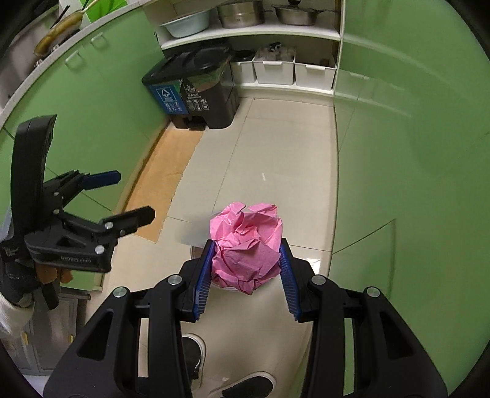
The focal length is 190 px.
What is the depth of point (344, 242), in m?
0.434
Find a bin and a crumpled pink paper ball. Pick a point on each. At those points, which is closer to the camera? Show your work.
Bin: at (196, 249), depth: about 49.1 cm
Crumpled pink paper ball: at (246, 245), depth: about 10.8 cm
Compare the depths: 10.8 < 49.1
Answer: crumpled pink paper ball
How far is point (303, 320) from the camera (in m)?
0.063
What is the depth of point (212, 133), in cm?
91.4
